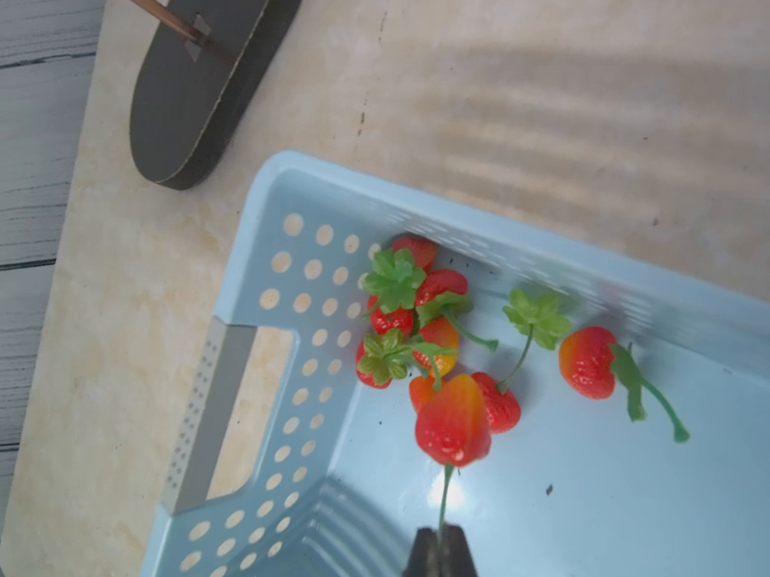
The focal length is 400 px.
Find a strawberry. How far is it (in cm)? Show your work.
Position in the image: (420, 249)
Edges: (396, 240), (435, 260)
Apparent size = sqrt((435 - 396)^2 + (260 - 240)^2) = 44 px
Real size ≈ 2.0 cm
Depth = focal length * real size / apparent size = 400 * 2.0 / 44 = 18.2 cm
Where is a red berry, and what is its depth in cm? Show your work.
Position in the image: (585, 350)
Edges: (559, 361), (612, 363)
Apparent size = sqrt((612 - 559)^2 + (363 - 361)^2) = 53 px
Real size ≈ 1.9 cm
Depth = focal length * real size / apparent size = 400 * 1.9 / 53 = 14.3 cm
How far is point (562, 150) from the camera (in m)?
0.172
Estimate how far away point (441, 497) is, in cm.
18.8
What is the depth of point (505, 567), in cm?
17.1
